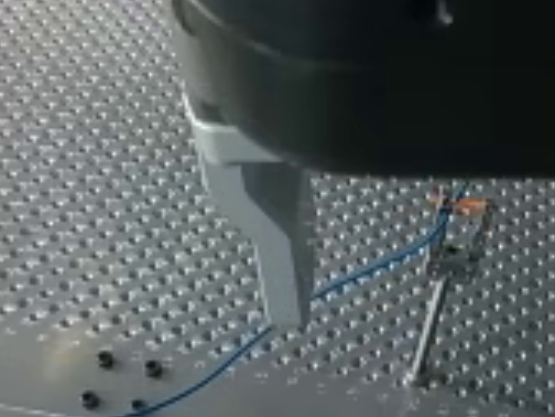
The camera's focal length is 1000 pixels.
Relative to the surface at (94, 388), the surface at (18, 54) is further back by 22 centimeters.
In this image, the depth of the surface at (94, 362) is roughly 65 centimeters.
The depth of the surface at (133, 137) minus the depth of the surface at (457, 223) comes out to 24 centimeters.
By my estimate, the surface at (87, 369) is 65 centimeters from the camera.
